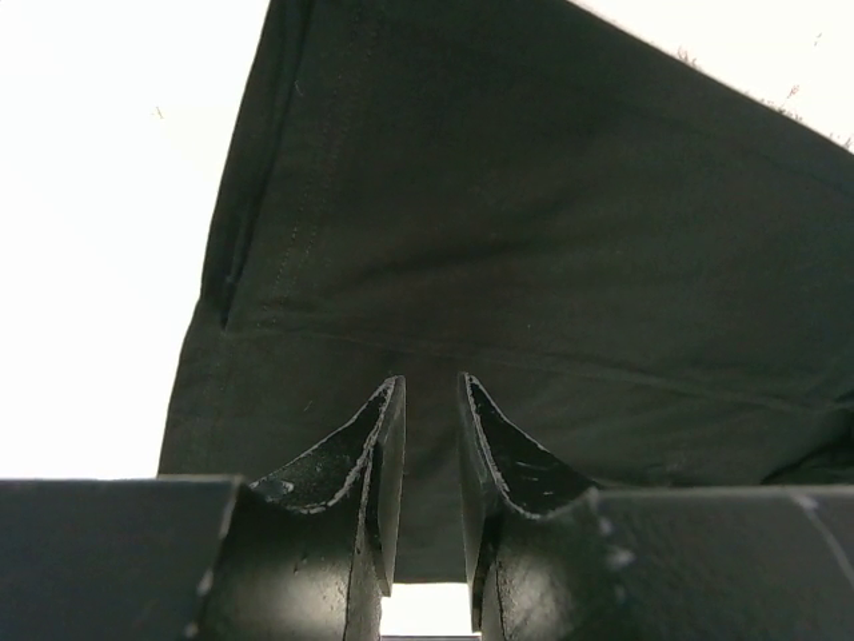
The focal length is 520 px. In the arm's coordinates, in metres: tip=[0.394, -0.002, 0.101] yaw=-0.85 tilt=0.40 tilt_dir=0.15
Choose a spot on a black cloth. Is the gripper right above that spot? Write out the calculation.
Black cloth: at (494, 190)
Where the gripper would land: (386, 266)
Offset right in the image ≈ 0.045 m
Offset up in the image ≈ 0.030 m
Image right, in the arm's axes = (cos(yaw), sin(yaw)) = (cos(-0.85), sin(-0.85)) = (0.660, -0.751)
Image up, in the arm's axes = (-sin(yaw), cos(yaw)) = (0.751, 0.660)
Move = offset right × image right + offset up × image up = 0.045 × (0.660, -0.751) + 0.030 × (0.751, 0.660) = (0.052, -0.014) m
Goal = tip + move = (0.394, -0.002) + (0.052, -0.014) = (0.446, -0.016) m
Length of the move = √(0.052² + (-0.014)²) = 0.054 m
Lined up (within 0.02 m)? 0.054 ≥ 0.02, so no
